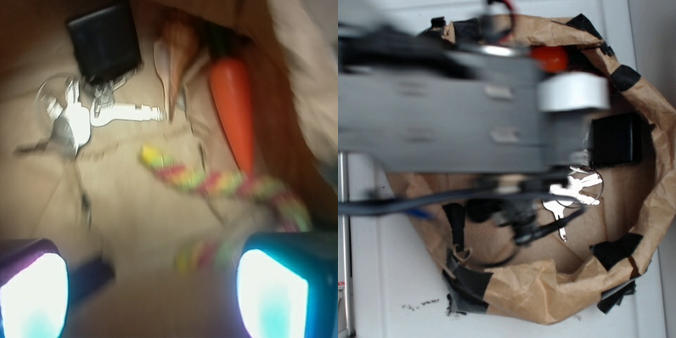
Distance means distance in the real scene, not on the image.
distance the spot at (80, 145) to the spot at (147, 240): 0.102 m.
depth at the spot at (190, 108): 0.211 m.
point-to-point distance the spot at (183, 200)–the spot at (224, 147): 0.060 m.
